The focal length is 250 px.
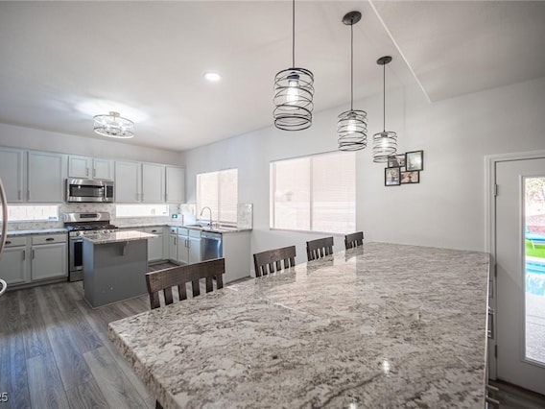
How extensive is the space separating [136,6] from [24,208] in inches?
182

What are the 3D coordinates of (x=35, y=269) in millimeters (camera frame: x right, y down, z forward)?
(-3891, 1063, 3929)

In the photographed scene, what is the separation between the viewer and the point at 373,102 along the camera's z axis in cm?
319

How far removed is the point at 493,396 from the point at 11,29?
490 centimetres

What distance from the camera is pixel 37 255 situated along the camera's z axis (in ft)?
13.0

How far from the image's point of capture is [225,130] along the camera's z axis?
457cm

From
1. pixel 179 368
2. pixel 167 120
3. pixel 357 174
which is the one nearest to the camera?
pixel 179 368

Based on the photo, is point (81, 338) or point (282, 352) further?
point (81, 338)

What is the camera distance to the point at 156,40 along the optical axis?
2.06 metres

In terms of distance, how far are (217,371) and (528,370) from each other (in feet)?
9.78

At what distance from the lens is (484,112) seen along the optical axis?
2517 millimetres

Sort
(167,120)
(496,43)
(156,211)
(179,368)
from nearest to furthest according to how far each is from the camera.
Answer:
(179,368), (496,43), (167,120), (156,211)

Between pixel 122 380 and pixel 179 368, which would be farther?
pixel 122 380

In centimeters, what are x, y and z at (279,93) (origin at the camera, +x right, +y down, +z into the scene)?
(4, -65, 148)

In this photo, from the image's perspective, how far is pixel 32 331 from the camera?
2578 millimetres

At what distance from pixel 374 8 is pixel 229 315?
5.90ft

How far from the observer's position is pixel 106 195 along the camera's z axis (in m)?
4.95

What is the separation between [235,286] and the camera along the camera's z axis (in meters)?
1.43

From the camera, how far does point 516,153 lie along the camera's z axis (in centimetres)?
236

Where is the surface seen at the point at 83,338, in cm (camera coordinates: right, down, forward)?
(-194, 138, 248)

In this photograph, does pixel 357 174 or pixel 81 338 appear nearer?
pixel 81 338

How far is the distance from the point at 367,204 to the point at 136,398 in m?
2.99

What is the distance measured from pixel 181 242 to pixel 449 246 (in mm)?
4637
